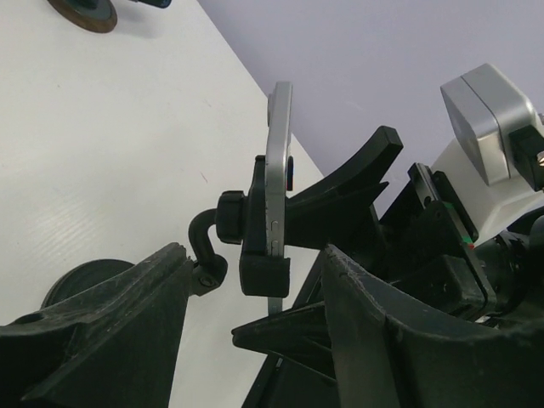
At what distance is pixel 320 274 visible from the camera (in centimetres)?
58.2

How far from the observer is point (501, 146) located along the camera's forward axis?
151mm

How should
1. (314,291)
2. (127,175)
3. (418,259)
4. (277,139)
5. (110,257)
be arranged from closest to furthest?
(277,139) < (418,259) < (110,257) < (127,175) < (314,291)

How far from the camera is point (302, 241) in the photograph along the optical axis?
0.26 meters

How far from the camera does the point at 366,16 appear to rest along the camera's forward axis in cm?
64.5

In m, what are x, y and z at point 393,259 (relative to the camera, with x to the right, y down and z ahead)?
(0.069, 0.032, 0.212)

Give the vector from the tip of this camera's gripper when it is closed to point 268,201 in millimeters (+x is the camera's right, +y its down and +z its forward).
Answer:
(6, -19, 1)

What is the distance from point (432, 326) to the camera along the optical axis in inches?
2.68

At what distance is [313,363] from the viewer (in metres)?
0.20

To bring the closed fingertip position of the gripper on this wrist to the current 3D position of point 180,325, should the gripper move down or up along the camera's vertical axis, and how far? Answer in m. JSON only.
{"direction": "down", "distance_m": 0.025}

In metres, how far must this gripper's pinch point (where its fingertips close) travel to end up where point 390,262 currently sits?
0.10

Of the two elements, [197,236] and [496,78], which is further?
[197,236]

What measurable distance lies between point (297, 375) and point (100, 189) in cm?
31.4

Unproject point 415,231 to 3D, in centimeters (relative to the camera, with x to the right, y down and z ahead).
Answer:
(7.7, 1.5, 19.9)

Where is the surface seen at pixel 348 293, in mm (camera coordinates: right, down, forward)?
(20, 24, 97)

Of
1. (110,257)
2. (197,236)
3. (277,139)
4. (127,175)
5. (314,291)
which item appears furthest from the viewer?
(314,291)

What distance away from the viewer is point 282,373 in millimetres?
435

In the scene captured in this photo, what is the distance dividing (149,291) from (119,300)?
1.3 centimetres

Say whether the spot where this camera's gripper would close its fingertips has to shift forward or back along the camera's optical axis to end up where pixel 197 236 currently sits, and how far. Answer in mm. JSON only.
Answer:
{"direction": "forward", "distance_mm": 65}

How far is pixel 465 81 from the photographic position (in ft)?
0.54

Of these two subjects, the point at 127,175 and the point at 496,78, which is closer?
the point at 496,78

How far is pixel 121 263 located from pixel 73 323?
0.30 meters

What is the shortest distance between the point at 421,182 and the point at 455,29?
20.76 inches

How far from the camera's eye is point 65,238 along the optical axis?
1.053 ft

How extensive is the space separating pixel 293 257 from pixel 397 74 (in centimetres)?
38.3

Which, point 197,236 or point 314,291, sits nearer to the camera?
point 197,236
